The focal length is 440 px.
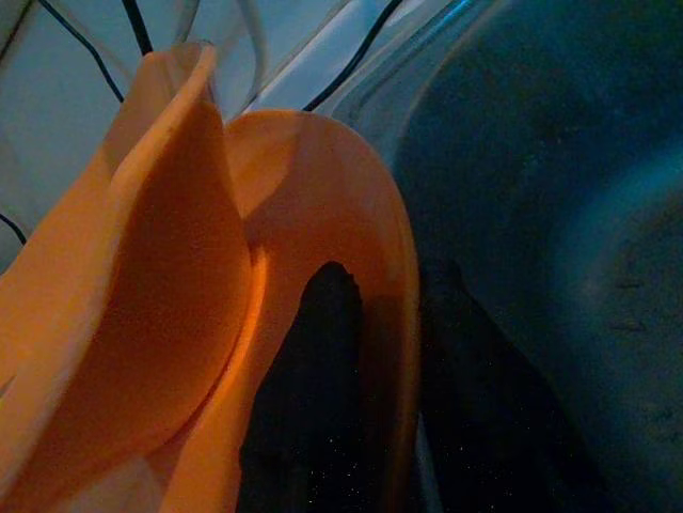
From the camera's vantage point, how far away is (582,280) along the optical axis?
22.0cm

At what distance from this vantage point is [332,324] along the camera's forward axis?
0.072m

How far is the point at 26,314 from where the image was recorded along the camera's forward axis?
0.568 ft

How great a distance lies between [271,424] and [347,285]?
30 mm

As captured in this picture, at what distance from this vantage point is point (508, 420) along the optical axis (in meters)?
0.059

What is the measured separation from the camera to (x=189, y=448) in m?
0.130

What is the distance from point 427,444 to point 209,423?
0.085m

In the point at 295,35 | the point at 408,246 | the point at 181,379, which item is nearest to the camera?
the point at 408,246

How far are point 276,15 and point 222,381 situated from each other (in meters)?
0.278

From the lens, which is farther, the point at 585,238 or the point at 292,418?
the point at 585,238

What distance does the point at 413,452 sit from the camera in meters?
0.069

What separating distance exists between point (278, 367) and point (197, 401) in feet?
0.257

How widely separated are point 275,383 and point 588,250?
20.9cm

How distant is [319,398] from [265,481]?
0.013 m

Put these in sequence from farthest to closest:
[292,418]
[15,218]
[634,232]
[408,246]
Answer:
[15,218] → [634,232] → [408,246] → [292,418]

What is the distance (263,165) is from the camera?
15.5 centimetres

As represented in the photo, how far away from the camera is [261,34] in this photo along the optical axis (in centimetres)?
31.9

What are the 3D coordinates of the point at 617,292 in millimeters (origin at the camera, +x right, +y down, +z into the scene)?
(135, 17, 211)

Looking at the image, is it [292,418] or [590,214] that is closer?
[292,418]

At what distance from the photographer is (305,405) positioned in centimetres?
6.1

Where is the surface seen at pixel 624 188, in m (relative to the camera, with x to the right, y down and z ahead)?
(0.148, -0.037, 0.225)

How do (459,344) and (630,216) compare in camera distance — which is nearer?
(459,344)

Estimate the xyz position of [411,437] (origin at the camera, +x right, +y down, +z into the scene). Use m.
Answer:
(0.011, 0.030, 0.070)
